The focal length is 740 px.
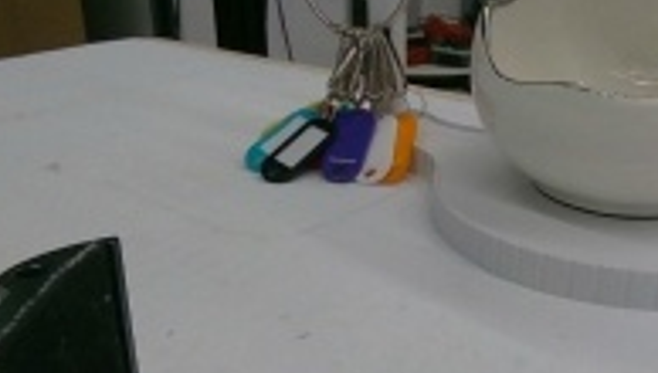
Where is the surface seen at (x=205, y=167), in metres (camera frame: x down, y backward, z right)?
(-0.009, -0.399, -0.064)

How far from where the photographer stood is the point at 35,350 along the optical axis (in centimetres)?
7.1

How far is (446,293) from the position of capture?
26.1 centimetres

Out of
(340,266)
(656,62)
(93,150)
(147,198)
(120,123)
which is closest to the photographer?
(340,266)

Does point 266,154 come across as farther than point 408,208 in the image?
Yes

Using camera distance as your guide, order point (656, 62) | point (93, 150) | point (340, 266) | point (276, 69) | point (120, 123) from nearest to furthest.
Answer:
point (340, 266), point (656, 62), point (93, 150), point (120, 123), point (276, 69)

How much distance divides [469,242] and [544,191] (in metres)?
0.047

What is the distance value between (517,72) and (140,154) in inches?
8.62

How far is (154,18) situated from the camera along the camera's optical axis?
163.4cm

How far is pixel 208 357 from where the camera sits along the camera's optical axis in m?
0.230

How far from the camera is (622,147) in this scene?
0.251 metres

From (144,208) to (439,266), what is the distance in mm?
145

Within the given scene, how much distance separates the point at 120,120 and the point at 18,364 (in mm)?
443

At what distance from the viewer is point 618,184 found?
0.864 ft

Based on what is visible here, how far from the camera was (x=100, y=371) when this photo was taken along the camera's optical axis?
3.24 inches

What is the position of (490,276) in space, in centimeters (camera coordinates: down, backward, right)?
(3.4, -27.1, 6.1)

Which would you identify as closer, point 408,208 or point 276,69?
point 408,208

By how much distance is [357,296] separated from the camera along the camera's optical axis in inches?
10.28

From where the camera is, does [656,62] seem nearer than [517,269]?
No

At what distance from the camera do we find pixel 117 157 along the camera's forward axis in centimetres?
42.0

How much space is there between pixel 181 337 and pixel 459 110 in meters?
0.293

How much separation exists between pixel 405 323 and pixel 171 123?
280 mm

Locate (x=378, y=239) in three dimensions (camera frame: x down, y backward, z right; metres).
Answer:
(0.022, -0.307, 0.021)
